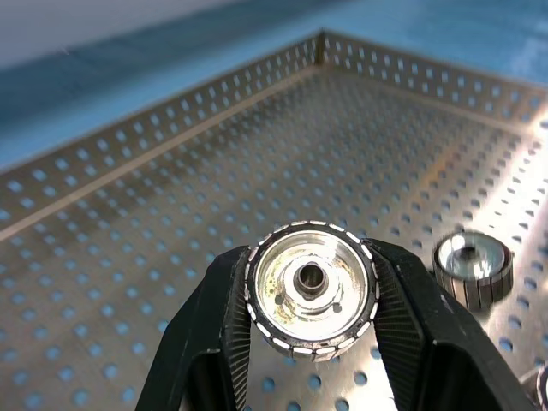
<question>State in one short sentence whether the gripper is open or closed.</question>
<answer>The gripper is closed on a round part.</answer>
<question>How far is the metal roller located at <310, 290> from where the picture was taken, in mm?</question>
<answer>91 mm.</answer>
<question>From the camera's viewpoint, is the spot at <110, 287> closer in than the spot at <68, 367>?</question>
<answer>No.</answer>
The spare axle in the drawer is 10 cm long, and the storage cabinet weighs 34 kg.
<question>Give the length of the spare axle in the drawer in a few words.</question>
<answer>10 cm</answer>
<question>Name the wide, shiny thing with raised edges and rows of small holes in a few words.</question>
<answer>a perforated metal tray</answer>
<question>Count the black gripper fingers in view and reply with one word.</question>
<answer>Two</answer>
